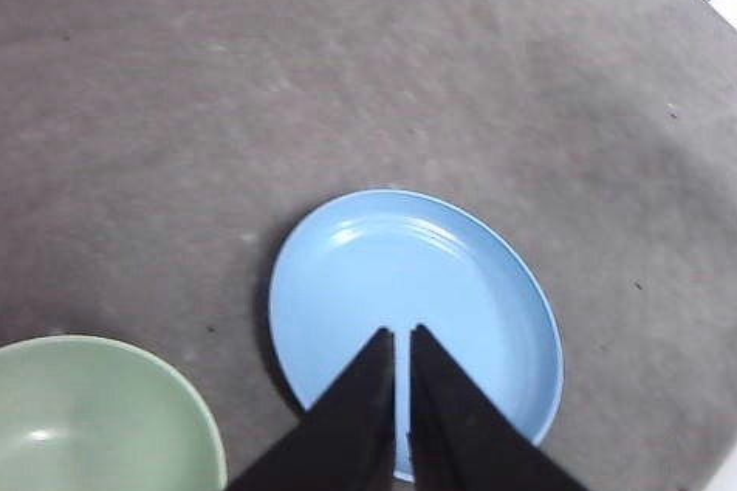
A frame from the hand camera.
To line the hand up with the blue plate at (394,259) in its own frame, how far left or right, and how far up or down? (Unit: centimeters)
1 centimeter to the left and 15 centimeters down
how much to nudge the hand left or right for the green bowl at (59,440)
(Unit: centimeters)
17 centimeters to the left
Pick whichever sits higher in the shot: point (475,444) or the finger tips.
the finger tips
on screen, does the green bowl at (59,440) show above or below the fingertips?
below
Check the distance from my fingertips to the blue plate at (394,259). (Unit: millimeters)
366 millimeters
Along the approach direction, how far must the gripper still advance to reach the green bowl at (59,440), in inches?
7 inches
